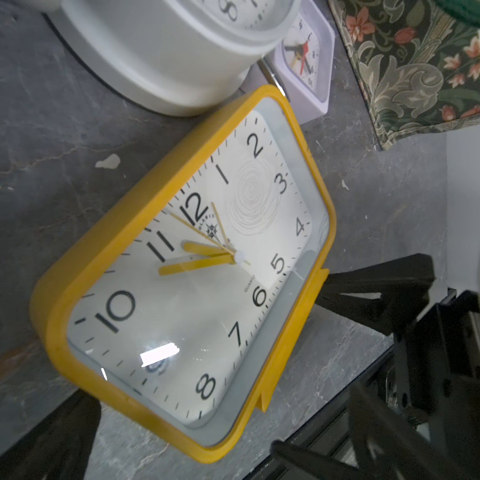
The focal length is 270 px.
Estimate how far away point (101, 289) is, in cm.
9.4
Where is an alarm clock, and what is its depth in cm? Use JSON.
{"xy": [169, 309], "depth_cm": 11.1}
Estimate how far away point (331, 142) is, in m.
0.247
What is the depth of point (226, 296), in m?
0.131
